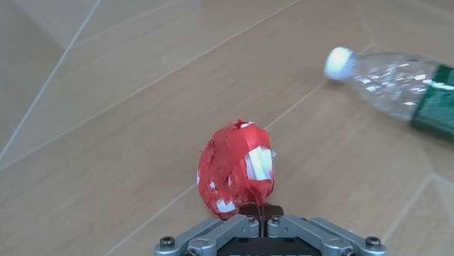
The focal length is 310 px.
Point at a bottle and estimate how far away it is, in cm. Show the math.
Pixel: (450, 102)
Edge pixels: (407, 121), (427, 60)
Span in the image = √((427 − 407)² + (121 − 60)²) = 64 px
Actual span ≈ 5.7 cm
Distance = focal length × actual span / span in the image = 310 × 5.7 / 64 = 27.6 cm
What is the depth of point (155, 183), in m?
0.270
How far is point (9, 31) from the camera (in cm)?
43.4
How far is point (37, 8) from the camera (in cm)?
47.5
